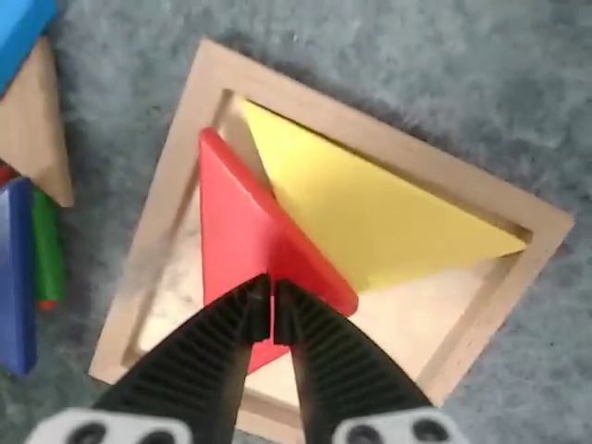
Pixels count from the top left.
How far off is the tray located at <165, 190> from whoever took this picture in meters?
0.126 metres.
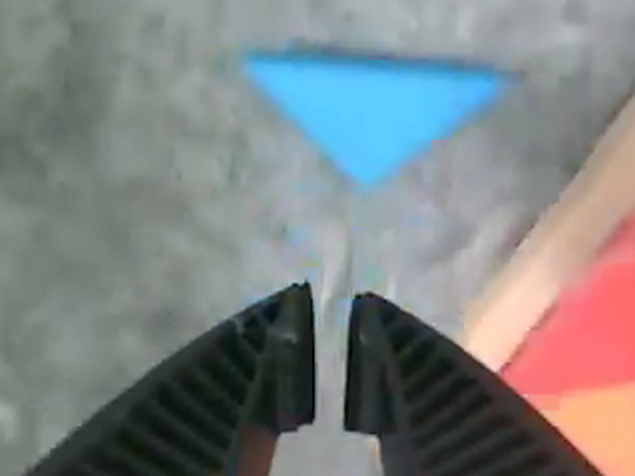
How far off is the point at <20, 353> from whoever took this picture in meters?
0.201 metres.
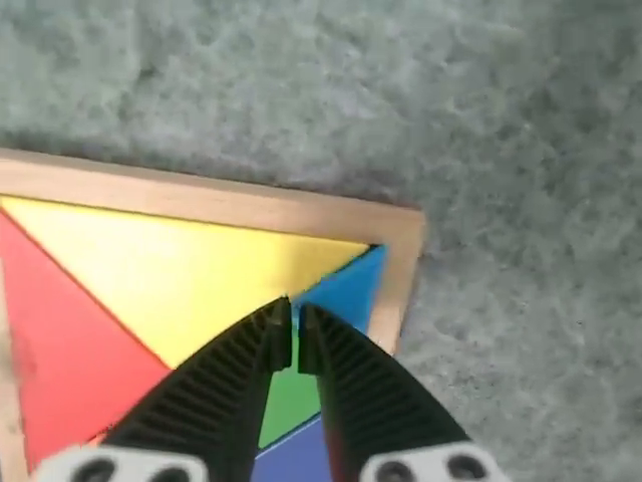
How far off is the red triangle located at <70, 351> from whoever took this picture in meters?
0.133 metres.
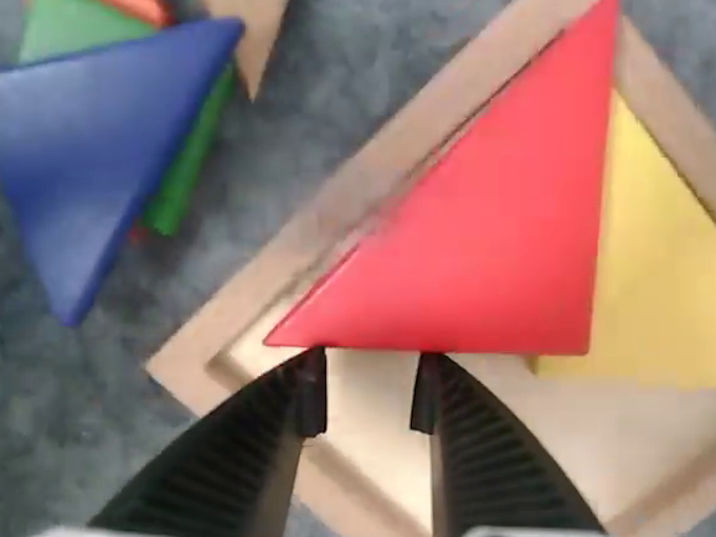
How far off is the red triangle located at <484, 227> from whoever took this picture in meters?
0.112 metres.
